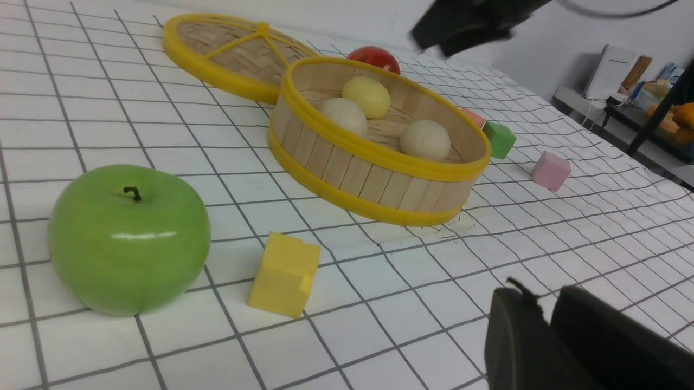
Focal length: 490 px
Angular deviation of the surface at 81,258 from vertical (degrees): 14
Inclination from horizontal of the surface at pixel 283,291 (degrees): 86
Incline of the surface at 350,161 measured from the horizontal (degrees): 86
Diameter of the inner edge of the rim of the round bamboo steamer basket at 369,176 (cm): 20.7
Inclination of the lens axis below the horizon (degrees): 31
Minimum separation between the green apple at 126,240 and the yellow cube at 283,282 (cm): 3.4
